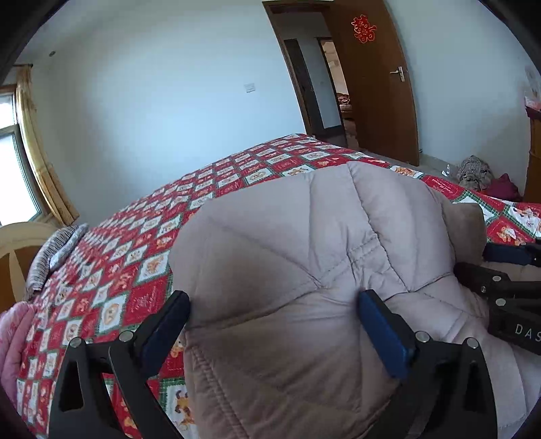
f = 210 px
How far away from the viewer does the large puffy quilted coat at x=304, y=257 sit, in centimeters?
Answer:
The large puffy quilted coat at x=304, y=257 sits about 11.2 cm away.
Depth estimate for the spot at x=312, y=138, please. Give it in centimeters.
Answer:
I'd say 90.5 cm.
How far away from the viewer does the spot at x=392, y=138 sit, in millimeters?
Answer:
Around 1795 mm.
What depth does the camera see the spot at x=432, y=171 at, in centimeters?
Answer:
Somewhere near 145.2 cm.
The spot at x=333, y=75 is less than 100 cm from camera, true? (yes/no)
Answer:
no
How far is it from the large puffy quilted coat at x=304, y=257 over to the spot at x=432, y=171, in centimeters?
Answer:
About 206.8 cm.
